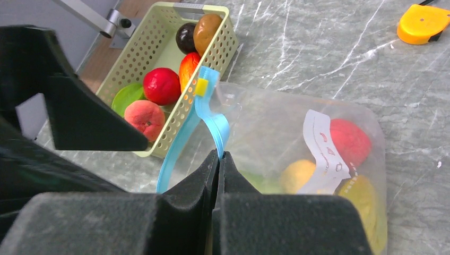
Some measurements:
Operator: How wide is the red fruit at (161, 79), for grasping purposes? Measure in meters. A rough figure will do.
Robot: About 0.07 m.
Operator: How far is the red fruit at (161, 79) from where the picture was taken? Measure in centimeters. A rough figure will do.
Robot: About 43 cm.
